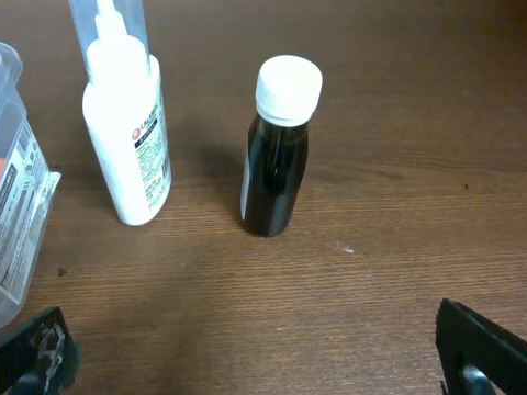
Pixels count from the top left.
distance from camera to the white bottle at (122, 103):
17 cm
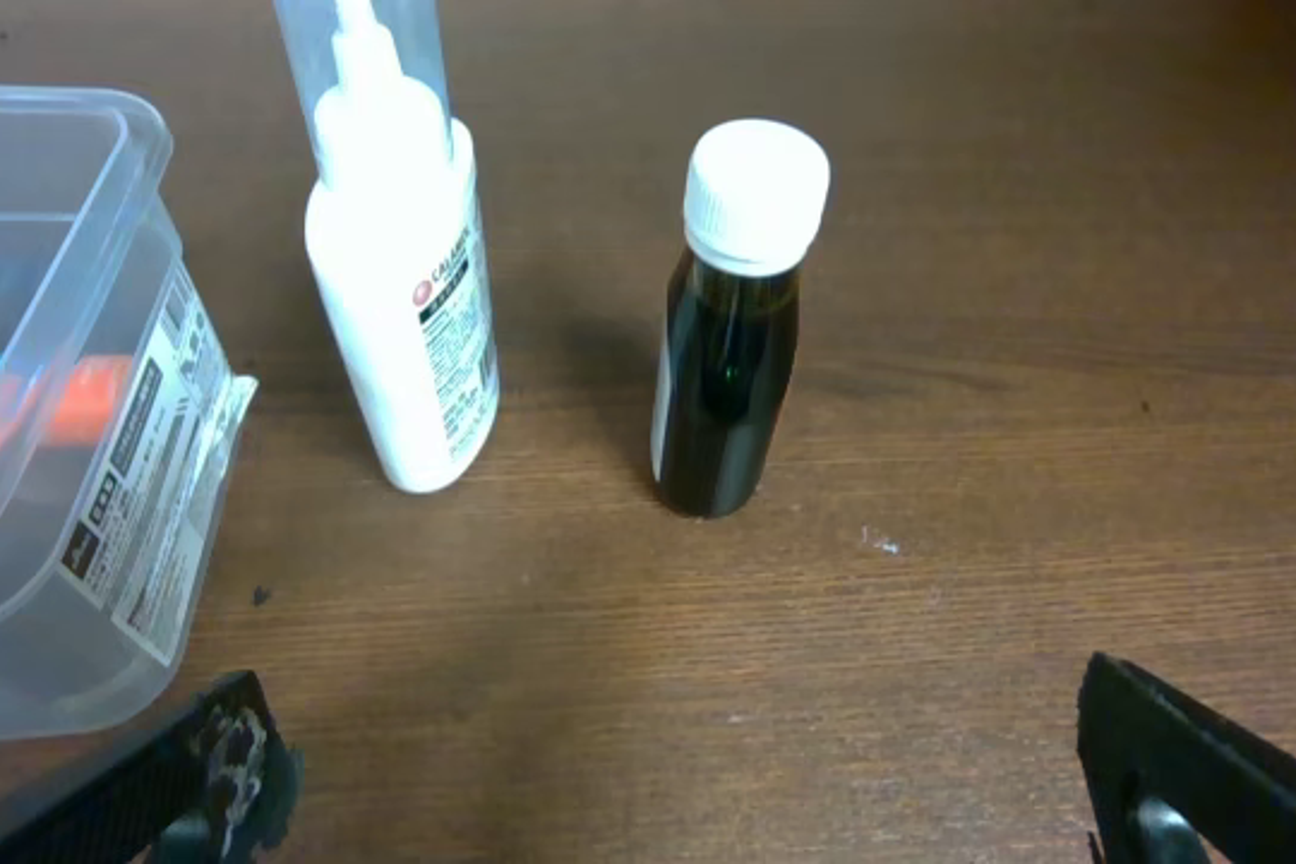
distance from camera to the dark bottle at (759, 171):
16 cm
